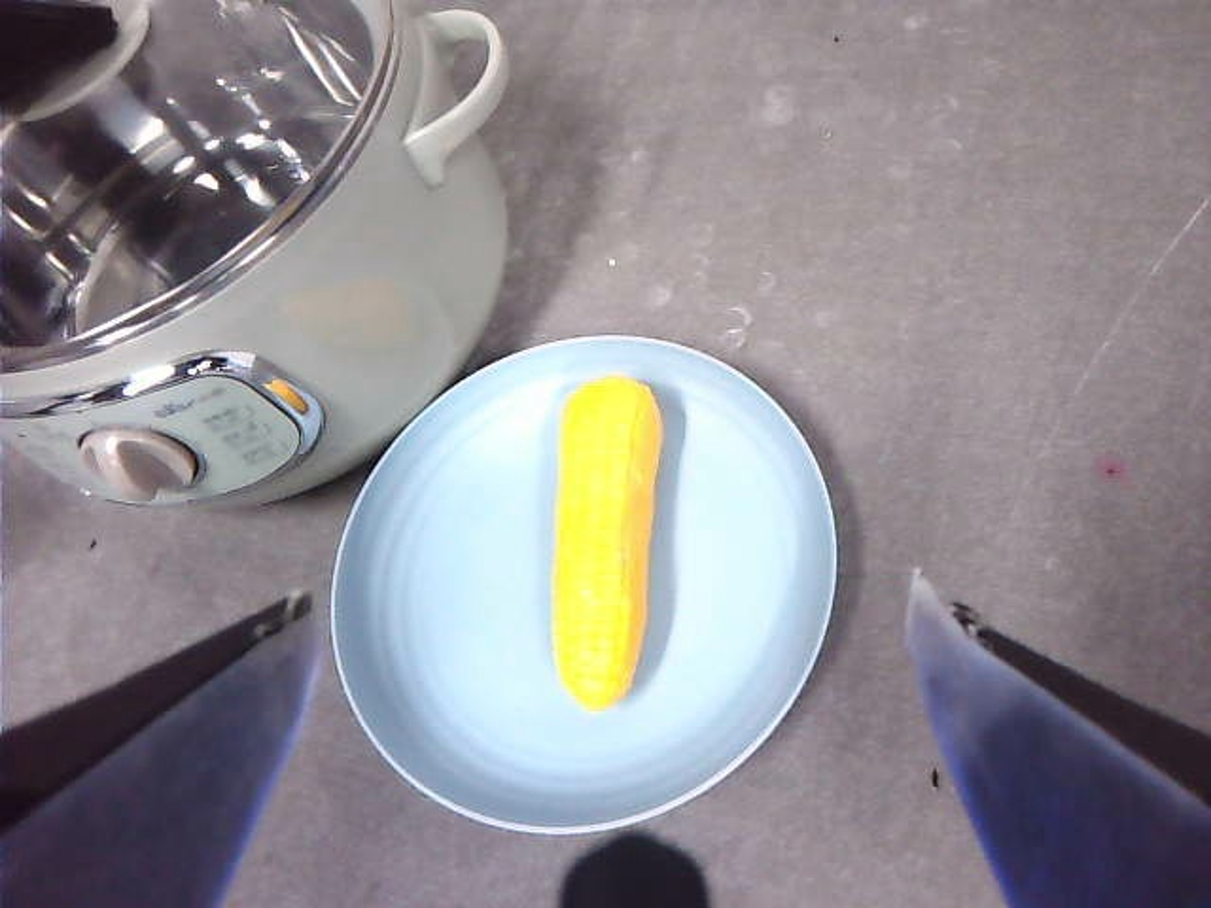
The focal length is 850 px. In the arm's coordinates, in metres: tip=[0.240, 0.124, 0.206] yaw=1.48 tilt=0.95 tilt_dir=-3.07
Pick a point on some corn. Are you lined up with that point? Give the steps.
Corn: at (606, 540)
Going straight down, the gripper lands at: (734, 819)
Gap right in the image ≈ -0.037 m
Gap up in the image ≈ 0.088 m
Image right, in the arm's axes = (cos(yaw), sin(yaw)) = (cos(1.48), sin(1.48)) = (0.091, 0.996)
Image up, in the arm's axes = (-sin(yaw), cos(yaw)) = (-0.996, 0.091)
Move = gap right · image right + gap up · image up = -0.037 · (0.091, 0.996) + 0.088 · (-0.996, 0.091) = (-0.091, -0.029) m
Target = tip + move = (0.240, 0.124) + (-0.091, -0.029) = (0.149, 0.095) m
Length of the move = √((-0.091)² + (-0.029)²) = 0.096 m
Lined up (within 0.02 m)? 0.096 ≥ 0.02, so no
